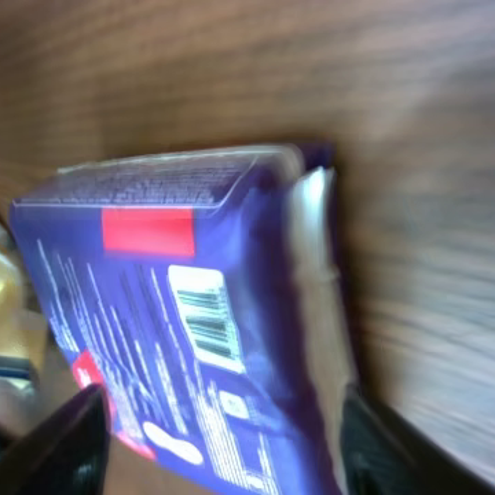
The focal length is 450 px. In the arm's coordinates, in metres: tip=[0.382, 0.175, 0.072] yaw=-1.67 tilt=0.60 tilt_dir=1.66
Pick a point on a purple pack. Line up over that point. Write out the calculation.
Purple pack: at (173, 241)
Going straight down, the gripper lands at: (286, 332)
Offset right in the picture ≈ -0.032 m
Offset up in the picture ≈ 0.019 m
Picture right, in the arm's axes = (cos(yaw), sin(yaw)) = (cos(-1.67), sin(-1.67)) = (-0.099, -0.995)
Picture up, in the arm's axes = (-sin(yaw), cos(yaw)) = (0.995, -0.099)
Move = offset right × picture right + offset up × picture up = -0.032 × (-0.099, -0.995) + 0.019 × (0.995, -0.099) = (0.022, 0.030) m
Target = tip + move = (0.382, 0.175) + (0.022, 0.030) = (0.404, 0.205) m
Distance to move = √(0.022² + 0.030²) = 0.037 m
Already lined up (within 0.02 m)? 0.037 ≥ 0.02, so no
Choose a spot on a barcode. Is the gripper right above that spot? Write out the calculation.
Barcode: at (197, 286)
Going straight down, the gripper lands at: (286, 332)
Offset right in the picture ≈ -0.025 m
Offset up in the picture ≈ 0.008 m
Picture right, in the arm's axes = (cos(yaw), sin(yaw)) = (cos(-1.67), sin(-1.67)) = (-0.099, -0.995)
Picture up, in the arm's axes = (-sin(yaw), cos(yaw)) = (0.995, -0.099)
Move = offset right × picture right + offset up × picture up = -0.025 × (-0.099, -0.995) + 0.008 × (0.995, -0.099) = (0.010, 0.024) m
Target = tip + move = (0.382, 0.175) + (0.010, 0.024) = (0.392, 0.199) m
Distance to move = √(0.010² + 0.024²) = 0.026 m
Lined up (within 0.02 m)? 0.026 ≥ 0.02, so no
